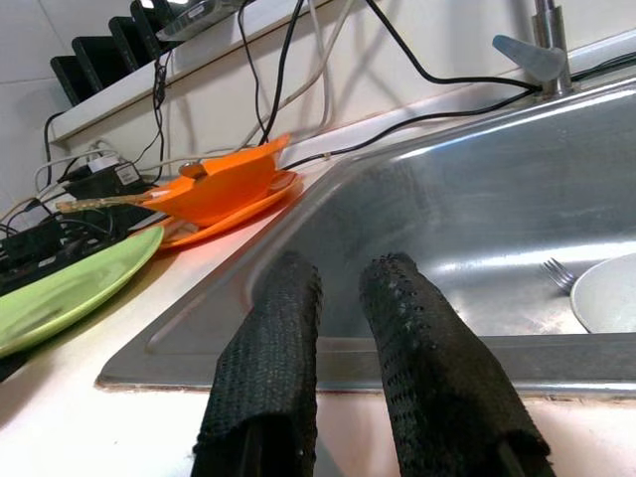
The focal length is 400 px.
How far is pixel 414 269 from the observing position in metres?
0.094

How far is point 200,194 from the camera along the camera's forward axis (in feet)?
1.300

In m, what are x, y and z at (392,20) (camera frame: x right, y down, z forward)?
(0.095, -0.276, 0.510)

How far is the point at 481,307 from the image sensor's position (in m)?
0.426

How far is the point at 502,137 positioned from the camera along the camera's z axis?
425mm

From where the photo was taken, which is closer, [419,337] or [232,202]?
[419,337]

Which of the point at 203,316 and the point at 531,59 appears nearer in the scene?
the point at 203,316

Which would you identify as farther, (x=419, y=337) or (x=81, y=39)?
(x=81, y=39)

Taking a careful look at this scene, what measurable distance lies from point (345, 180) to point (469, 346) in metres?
0.394

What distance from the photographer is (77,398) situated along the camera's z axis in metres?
0.205

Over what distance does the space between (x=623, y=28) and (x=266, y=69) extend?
1.455 feet

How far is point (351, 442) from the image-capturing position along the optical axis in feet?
0.400

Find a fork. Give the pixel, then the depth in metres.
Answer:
(558, 275), 0.417 metres

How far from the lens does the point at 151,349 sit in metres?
0.219

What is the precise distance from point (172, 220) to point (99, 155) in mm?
403

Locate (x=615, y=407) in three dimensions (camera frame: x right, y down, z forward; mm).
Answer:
(76, 45, 101)

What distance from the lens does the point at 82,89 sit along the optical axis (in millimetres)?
826

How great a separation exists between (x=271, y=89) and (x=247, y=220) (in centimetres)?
27.2
